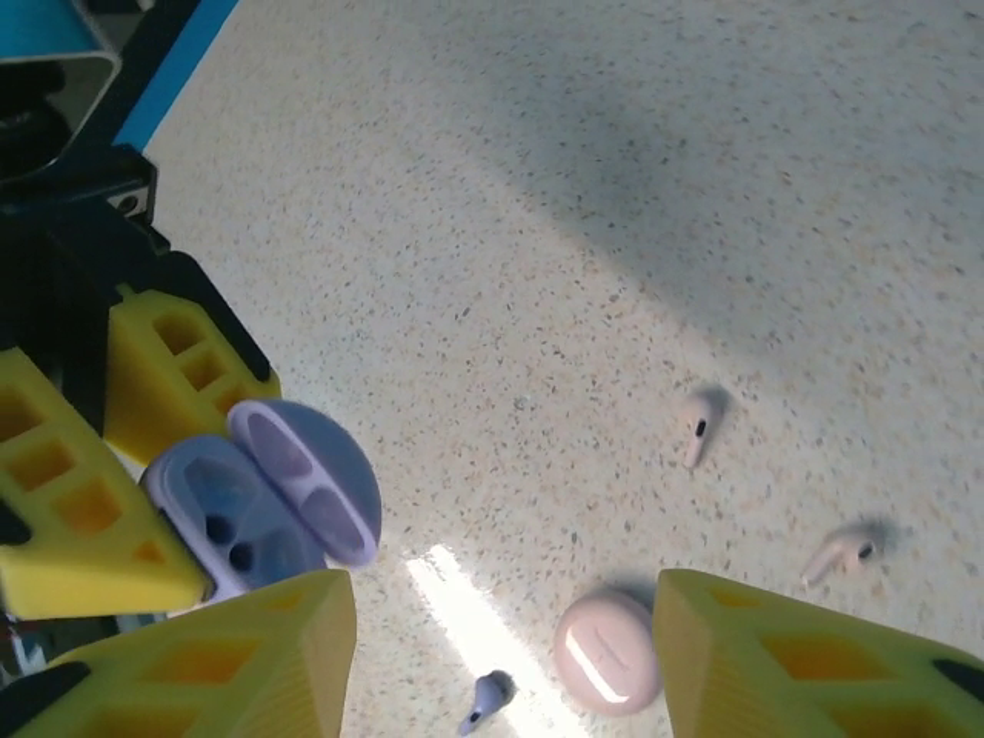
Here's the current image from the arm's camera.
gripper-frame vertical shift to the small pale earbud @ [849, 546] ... Down 3.3 inches
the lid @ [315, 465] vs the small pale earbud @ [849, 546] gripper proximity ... The lid
